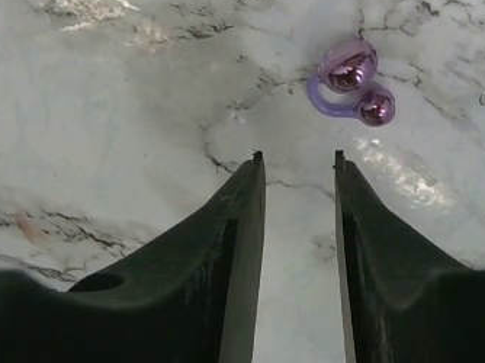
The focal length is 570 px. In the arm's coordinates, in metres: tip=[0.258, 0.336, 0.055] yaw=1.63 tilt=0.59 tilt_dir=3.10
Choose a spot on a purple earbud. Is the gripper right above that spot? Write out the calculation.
Purple earbud: pixel (349, 67)
Going straight down, the gripper lands at: (295, 124)
Gap right in the picture ≈ 0.017 m
Gap up in the picture ≈ 0.021 m
Picture right, in the arm's axes = (cos(yaw), sin(yaw)) = (cos(1.63), sin(1.63)) = (-0.059, 0.998)
Picture up, in the arm's axes = (-sin(yaw), cos(yaw)) = (-0.998, -0.059)
Move = gap right × picture right + gap up × picture up = 0.017 × (-0.059, 0.998) + 0.021 × (-0.998, -0.059) = (-0.022, 0.016) m
Goal = tip + move = (0.258, 0.336) + (-0.022, 0.016) = (0.236, 0.352) m
Length of the move = √((-0.022)² + 0.016²) = 0.027 m
Lined up (within 0.02 m)? 0.027 ≥ 0.02, so no
